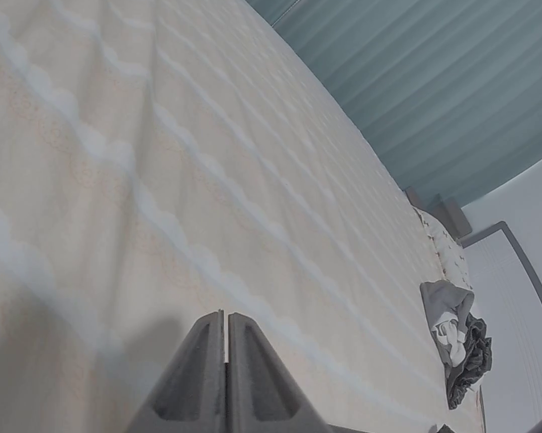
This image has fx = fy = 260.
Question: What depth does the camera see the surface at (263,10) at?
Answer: 110.4 cm.

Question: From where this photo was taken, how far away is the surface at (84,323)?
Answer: 9.0 cm.

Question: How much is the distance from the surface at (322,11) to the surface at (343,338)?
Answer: 142.5 cm.

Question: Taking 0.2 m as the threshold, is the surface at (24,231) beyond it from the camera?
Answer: No.

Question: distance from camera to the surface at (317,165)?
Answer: 41.6 cm.

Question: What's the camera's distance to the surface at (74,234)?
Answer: 10.1 cm.

